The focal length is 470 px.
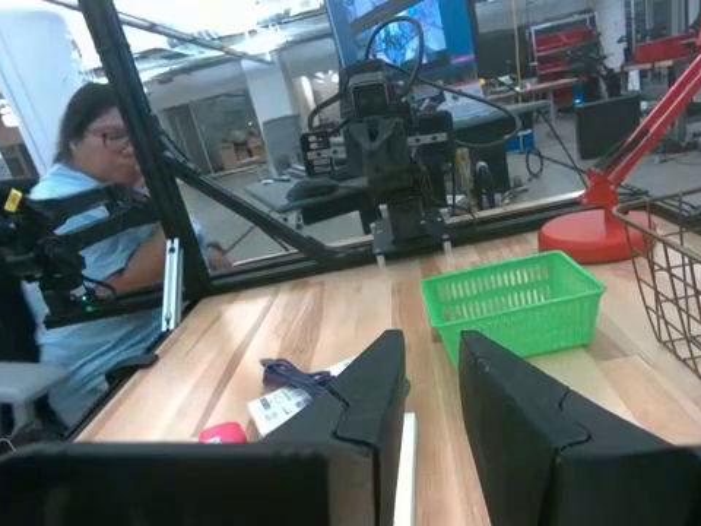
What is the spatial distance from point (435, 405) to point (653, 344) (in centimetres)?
19.6

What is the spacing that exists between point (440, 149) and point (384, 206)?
0.608ft

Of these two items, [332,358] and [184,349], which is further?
[184,349]

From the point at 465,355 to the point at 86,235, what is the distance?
0.885 m

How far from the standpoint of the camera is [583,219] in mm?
630

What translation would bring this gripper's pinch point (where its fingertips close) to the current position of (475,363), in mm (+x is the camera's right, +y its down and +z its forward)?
(5, 0, -19)

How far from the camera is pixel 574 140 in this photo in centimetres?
389.9

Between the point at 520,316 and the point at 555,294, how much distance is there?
0.369 ft

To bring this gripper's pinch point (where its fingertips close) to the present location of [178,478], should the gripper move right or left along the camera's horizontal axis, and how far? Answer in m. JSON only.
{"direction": "left", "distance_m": 0.032}

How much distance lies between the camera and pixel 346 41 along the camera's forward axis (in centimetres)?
143.6

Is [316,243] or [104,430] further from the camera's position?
[316,243]

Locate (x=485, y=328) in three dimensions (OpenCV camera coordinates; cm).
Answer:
(11.7, 5.6, 40.1)

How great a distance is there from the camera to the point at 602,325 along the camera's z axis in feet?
1.424

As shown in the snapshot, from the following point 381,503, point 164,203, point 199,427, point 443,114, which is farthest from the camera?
point 164,203

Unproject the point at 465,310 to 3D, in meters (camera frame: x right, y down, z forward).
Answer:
(0.123, 0.051, 0.501)

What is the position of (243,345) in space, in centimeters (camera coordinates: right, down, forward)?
(-12.9, 10.1, 59.0)

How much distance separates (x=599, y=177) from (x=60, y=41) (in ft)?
13.000

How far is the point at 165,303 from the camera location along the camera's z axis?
720 mm

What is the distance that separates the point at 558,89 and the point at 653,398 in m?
4.122

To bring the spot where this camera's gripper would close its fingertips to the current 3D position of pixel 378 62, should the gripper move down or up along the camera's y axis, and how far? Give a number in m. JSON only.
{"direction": "up", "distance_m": 0.278}

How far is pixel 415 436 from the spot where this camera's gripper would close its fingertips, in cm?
26.1

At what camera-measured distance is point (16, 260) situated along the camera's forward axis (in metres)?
0.810

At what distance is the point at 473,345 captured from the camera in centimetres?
9.4

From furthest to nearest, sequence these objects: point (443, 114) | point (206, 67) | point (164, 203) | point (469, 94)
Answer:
point (206, 67) > point (469, 94) > point (164, 203) > point (443, 114)

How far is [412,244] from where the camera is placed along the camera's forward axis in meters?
0.741

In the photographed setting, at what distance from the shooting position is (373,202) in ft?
2.544

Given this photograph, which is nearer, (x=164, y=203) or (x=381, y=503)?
(x=381, y=503)
